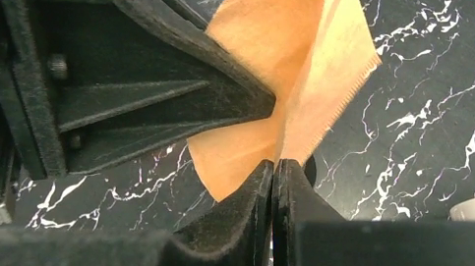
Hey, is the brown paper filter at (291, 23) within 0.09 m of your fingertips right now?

yes

